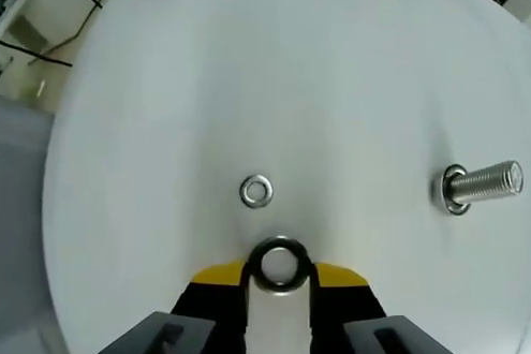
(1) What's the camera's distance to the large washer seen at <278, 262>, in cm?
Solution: 12.2 cm
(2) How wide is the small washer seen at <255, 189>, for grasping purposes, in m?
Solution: 0.019 m
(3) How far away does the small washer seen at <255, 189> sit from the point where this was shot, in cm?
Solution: 13.1 cm
